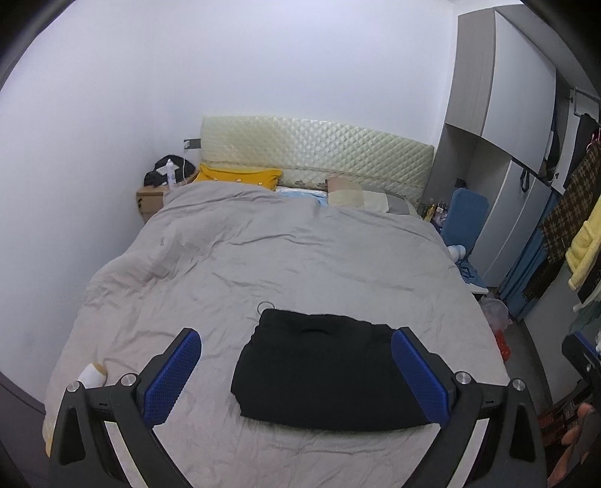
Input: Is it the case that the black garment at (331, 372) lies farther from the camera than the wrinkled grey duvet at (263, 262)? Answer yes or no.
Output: No.
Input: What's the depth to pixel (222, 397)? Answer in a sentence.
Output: The depth is 54.6 cm.
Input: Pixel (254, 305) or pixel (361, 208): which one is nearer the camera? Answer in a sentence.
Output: The closer one is pixel (254, 305).
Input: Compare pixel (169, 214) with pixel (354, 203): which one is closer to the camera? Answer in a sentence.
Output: Pixel (169, 214) is closer to the camera.
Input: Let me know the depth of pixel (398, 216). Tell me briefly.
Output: About 140.3 cm.
